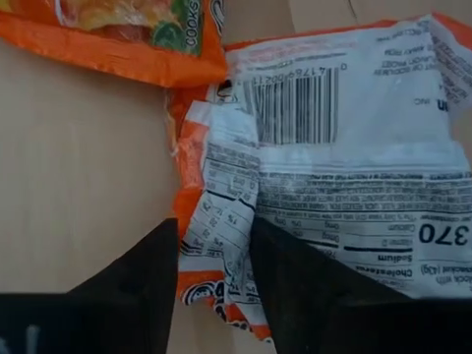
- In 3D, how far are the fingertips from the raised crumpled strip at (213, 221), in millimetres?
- ~15 millimetres
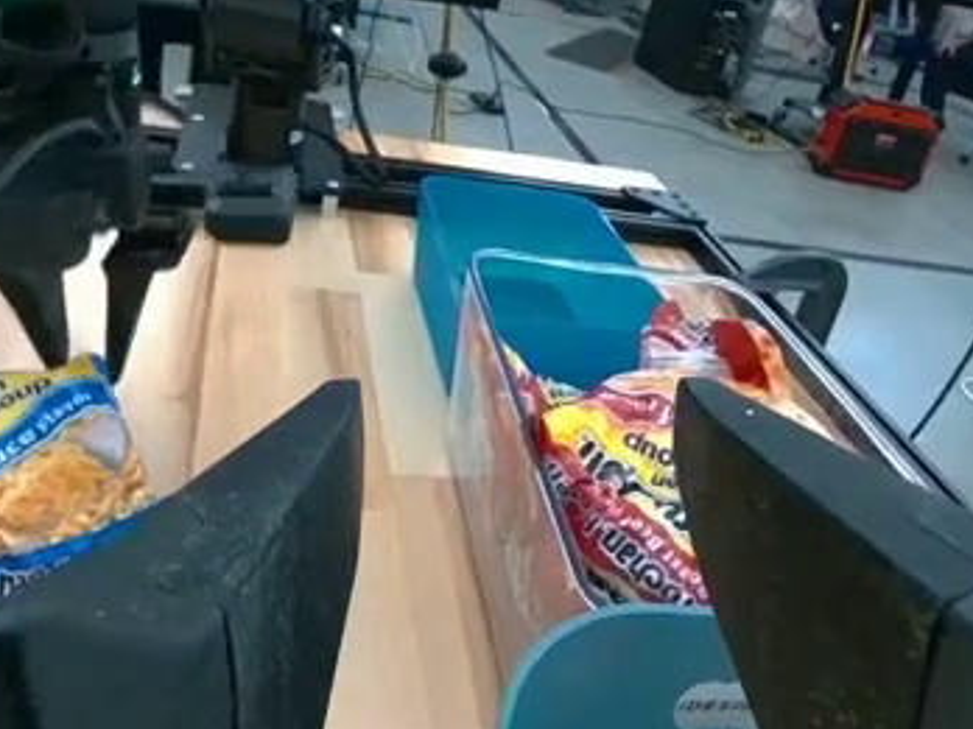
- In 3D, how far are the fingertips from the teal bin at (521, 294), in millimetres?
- ~360 millimetres
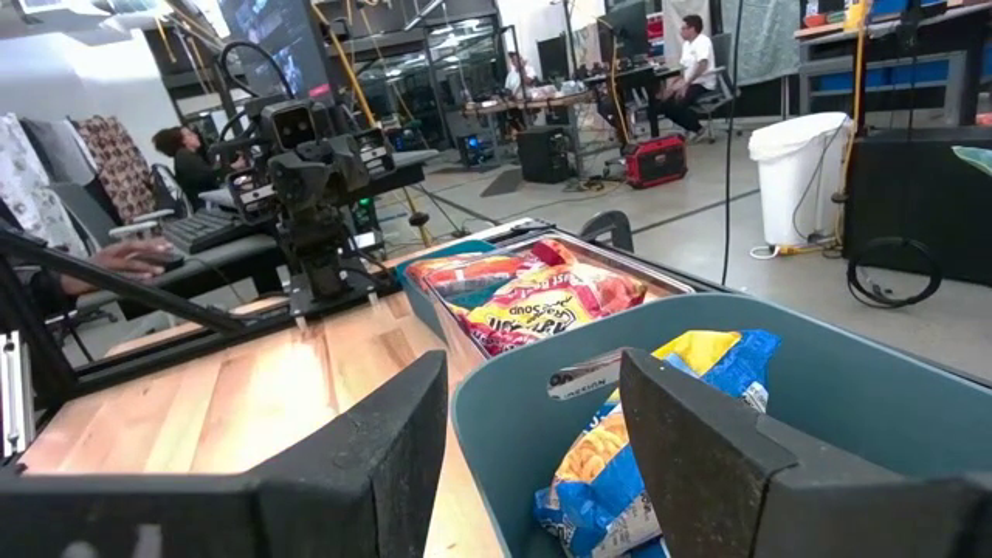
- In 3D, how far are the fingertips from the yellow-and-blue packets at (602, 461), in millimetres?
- ~121 millimetres
